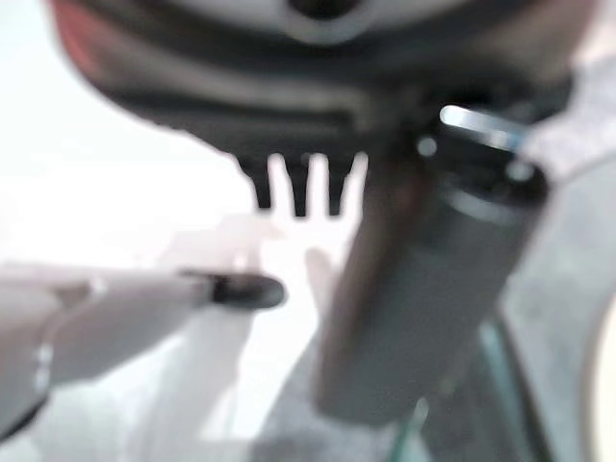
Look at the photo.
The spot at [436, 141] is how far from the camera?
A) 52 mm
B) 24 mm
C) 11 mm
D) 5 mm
A)
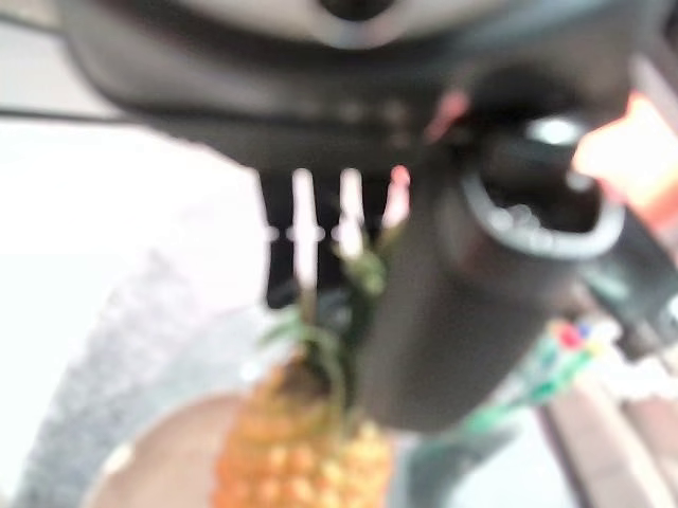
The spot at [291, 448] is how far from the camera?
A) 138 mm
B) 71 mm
A)
